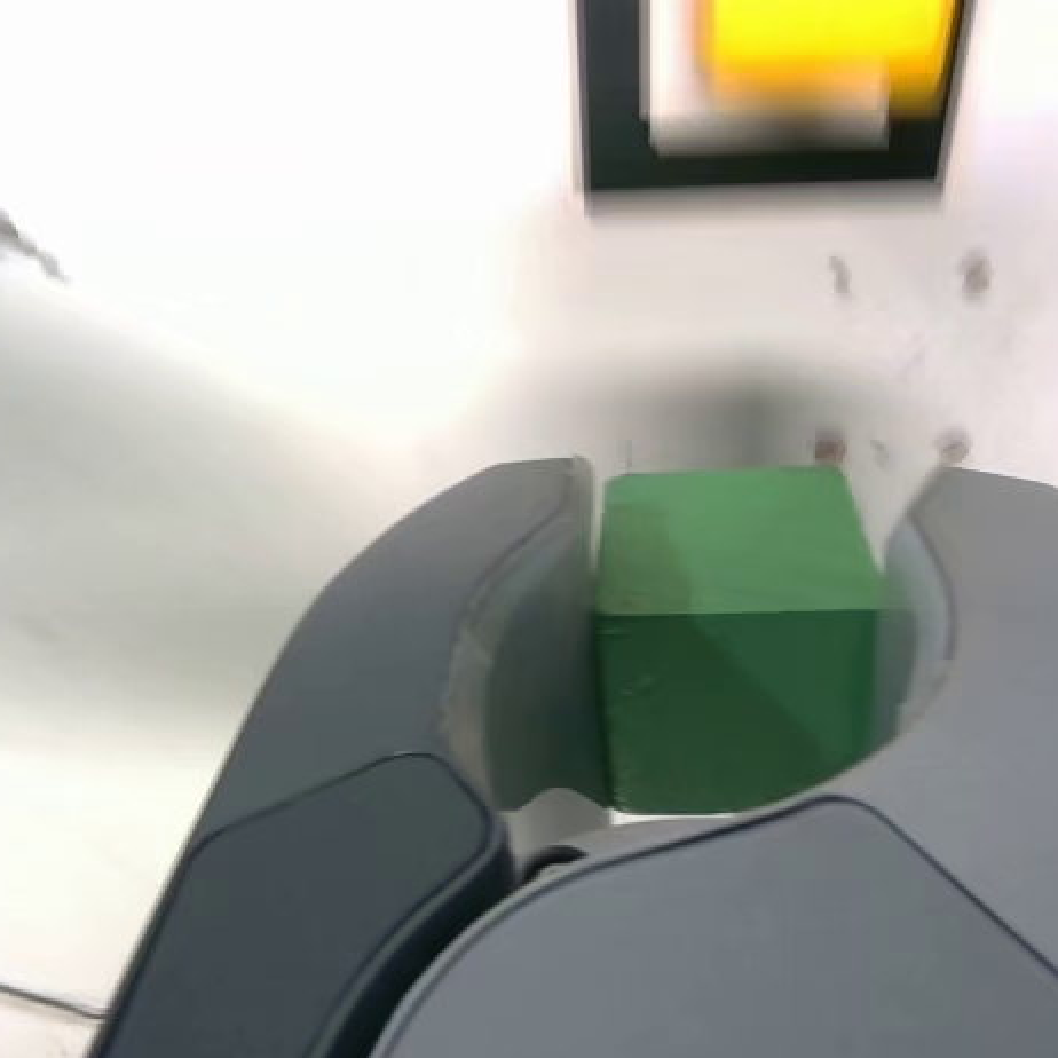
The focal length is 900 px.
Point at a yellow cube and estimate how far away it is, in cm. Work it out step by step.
Location: (775, 51)
Edge pixels: (701, 57), (944, 57)
Span in pixels = 944 − 701 = 243 px
Actual span ≈ 6.1 cm
Distance from the camera = focal length × actual span / span in pixels = 900 × 6.1 / 243 = 22.6 cm
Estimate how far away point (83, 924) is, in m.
0.434
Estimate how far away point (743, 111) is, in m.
0.231
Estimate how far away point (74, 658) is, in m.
0.339
